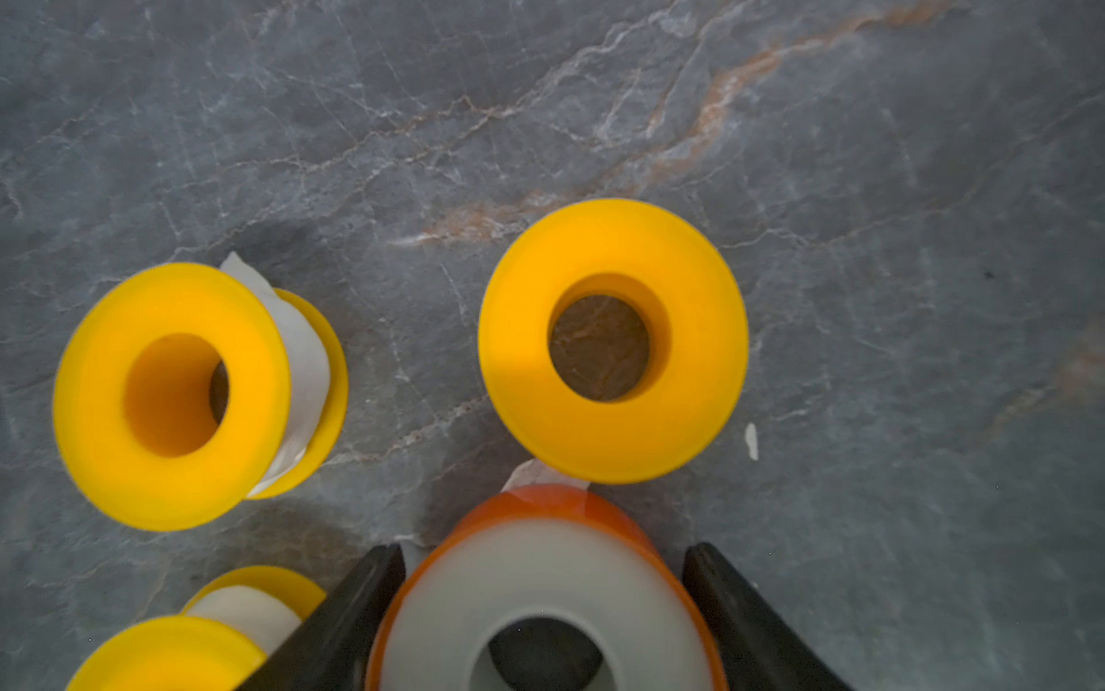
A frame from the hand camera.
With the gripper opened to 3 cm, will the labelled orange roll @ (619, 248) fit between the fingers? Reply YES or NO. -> NO
